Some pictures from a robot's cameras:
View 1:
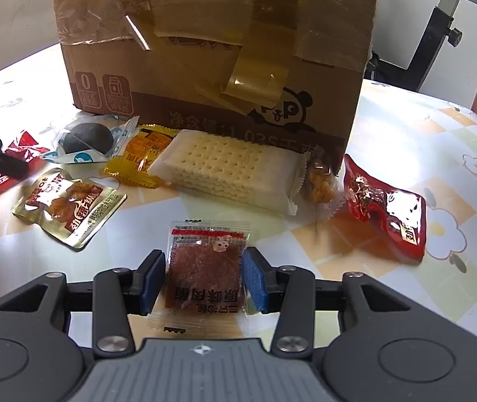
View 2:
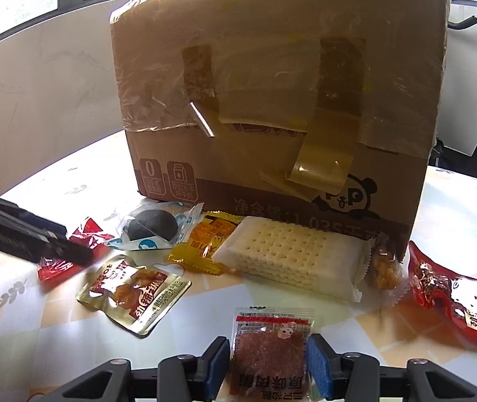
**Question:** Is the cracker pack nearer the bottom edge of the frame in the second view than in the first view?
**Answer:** yes

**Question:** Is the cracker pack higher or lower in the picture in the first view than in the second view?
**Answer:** higher

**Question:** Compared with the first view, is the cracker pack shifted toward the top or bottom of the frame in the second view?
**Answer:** bottom

